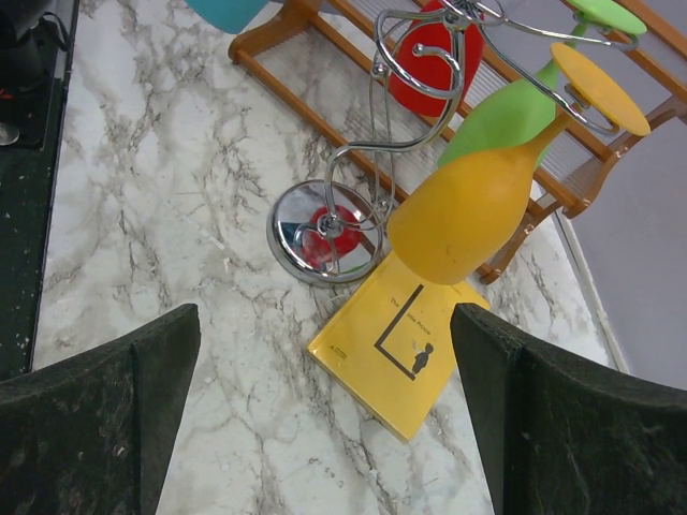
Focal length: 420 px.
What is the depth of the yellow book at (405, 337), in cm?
49.3
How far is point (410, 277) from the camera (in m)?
0.536
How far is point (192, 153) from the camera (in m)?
0.527
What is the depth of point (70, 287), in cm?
41.6
